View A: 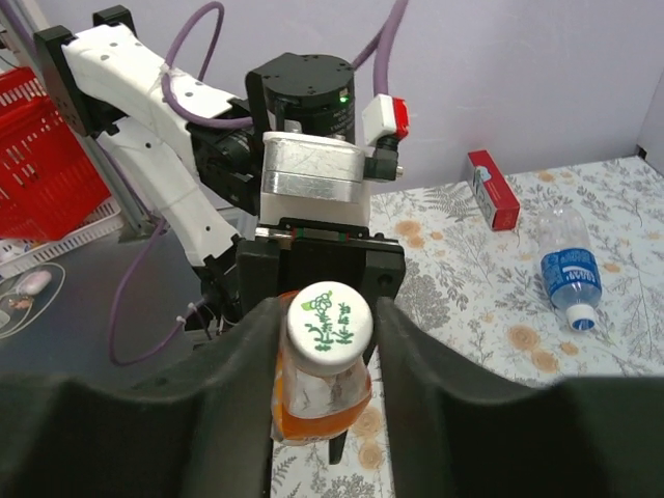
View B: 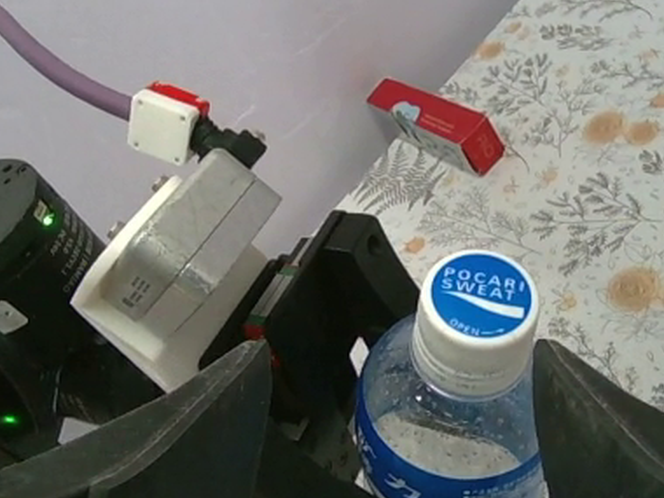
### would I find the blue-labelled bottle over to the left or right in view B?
right

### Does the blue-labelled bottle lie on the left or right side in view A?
right

